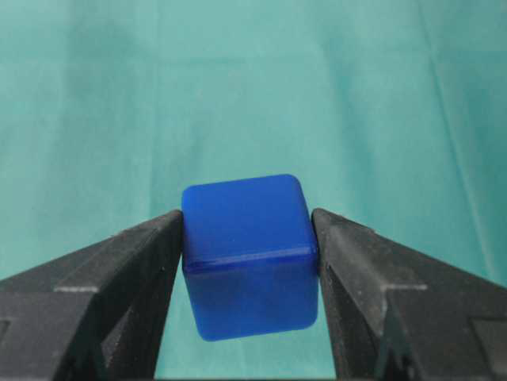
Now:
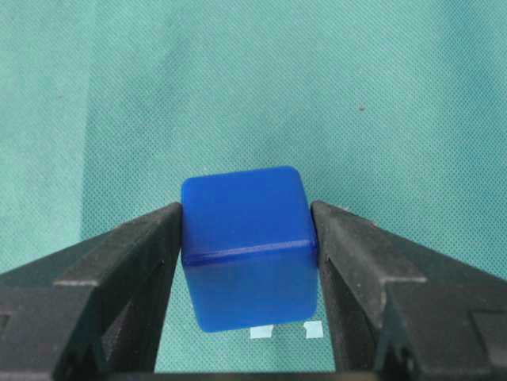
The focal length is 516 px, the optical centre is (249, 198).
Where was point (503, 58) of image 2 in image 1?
[364, 98]
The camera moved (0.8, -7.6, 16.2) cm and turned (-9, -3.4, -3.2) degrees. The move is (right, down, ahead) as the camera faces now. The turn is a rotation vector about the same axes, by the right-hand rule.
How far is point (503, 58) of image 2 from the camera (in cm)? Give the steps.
In image 1: (364, 98)
Lens distortion: small
Corrected for the turn = (364, 98) rotated by (9, 3.4, 3.2) degrees = (411, 16)
Shift in x = 411 − 503 = -92 px
Pixels from centre = 411 − 249 = 162 px
Depth = (focal length × move right − pixels from centre × move ahead) / shift = (516 × 0.8 − 162 × 16.2) / (-92) = (412.8 − 2624.4) / (-92) = -2211.6 / (-92) = 24.0 cm
